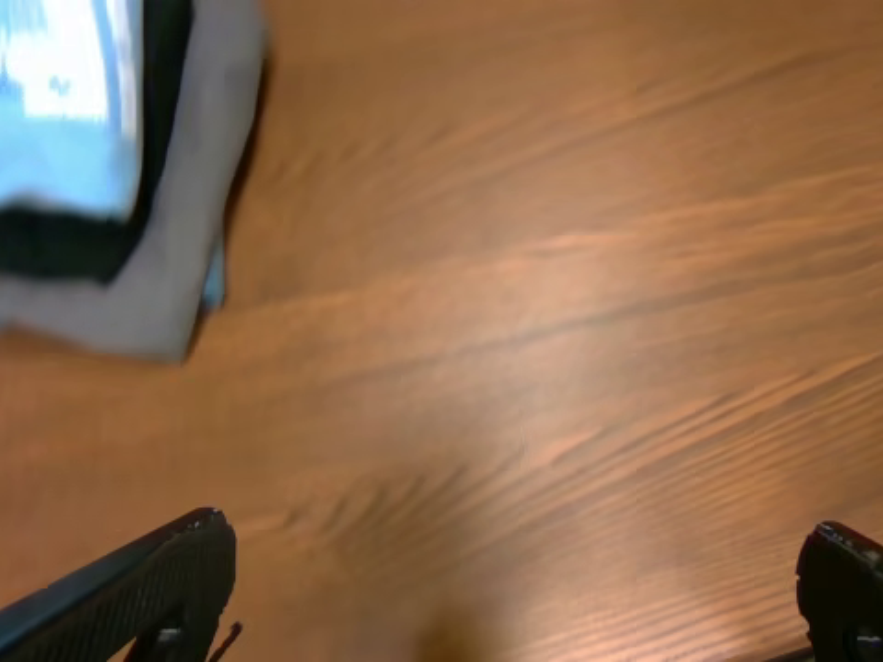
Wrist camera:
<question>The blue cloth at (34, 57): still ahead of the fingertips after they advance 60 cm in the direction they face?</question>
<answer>no</answer>
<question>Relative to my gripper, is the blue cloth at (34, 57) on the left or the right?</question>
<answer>left</answer>
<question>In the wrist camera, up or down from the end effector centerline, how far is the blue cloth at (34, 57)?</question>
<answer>up 6.4 cm</answer>
